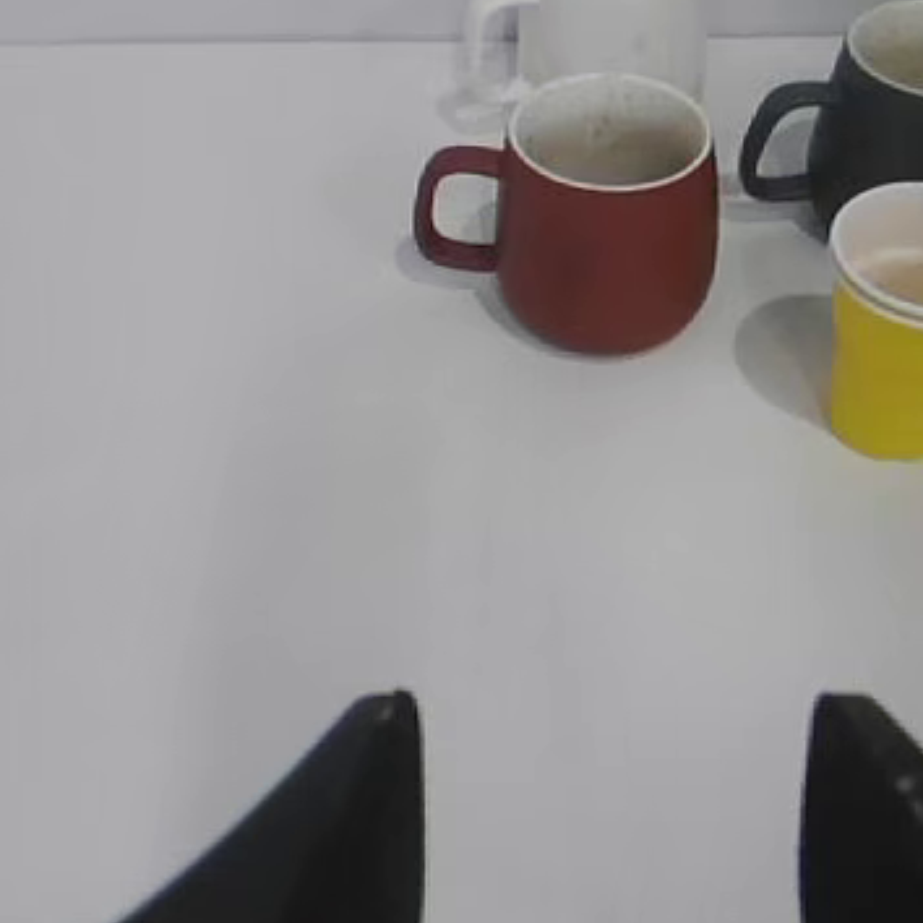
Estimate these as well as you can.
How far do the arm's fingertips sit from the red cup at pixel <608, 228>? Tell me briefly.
From the end effector fingertips to the red cup at pixel <608, 228> it is 364 mm.
